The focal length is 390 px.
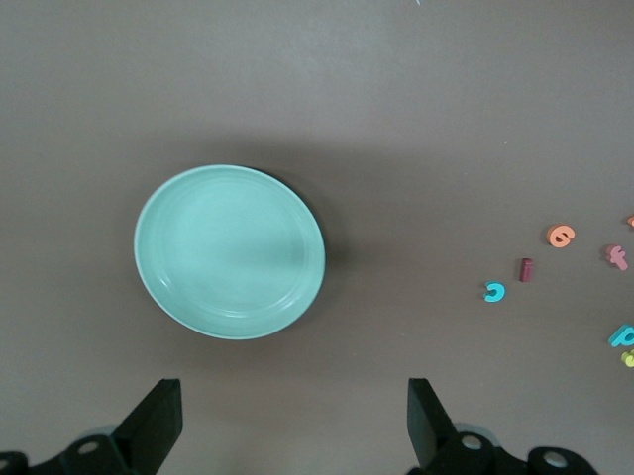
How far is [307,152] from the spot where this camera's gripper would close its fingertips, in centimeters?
27.1

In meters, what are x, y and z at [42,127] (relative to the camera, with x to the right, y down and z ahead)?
(-0.274, -0.113, 0.376)

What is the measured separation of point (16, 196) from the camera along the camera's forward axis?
39.9 cm

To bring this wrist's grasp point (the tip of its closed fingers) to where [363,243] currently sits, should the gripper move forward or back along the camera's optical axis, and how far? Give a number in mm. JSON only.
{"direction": "forward", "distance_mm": 258}

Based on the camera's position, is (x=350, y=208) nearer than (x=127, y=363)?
Yes

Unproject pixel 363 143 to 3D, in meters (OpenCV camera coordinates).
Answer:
(0.043, -0.098, 0.386)

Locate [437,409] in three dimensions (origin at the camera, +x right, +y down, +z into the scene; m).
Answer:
(0.038, 0.054, 0.123)

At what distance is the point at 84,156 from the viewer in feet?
1.267

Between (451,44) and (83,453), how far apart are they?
0.396m

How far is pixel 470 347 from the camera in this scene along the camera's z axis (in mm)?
471

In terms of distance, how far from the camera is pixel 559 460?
93mm

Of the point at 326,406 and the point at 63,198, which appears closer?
the point at 63,198

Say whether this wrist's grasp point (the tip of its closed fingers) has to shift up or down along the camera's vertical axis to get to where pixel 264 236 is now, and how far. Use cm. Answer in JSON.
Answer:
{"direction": "up", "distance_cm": 6.8}

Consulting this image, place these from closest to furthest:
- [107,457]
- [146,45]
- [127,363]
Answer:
[107,457], [146,45], [127,363]

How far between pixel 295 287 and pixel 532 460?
13.37 inches

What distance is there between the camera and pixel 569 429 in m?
0.520

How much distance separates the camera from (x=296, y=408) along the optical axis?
50.1 centimetres

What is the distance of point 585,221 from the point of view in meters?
0.416

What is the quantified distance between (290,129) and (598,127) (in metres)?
0.309

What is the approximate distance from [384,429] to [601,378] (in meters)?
0.288

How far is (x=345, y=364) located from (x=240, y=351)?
13.1 cm

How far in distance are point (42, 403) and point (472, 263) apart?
56.6cm

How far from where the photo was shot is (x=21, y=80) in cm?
36.1

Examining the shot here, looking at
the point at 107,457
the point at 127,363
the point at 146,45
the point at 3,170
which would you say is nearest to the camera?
the point at 107,457

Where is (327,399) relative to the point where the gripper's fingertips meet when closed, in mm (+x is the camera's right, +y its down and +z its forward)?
(20, 142, 332)

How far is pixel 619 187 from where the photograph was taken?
40.4cm

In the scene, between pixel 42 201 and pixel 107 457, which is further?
pixel 42 201
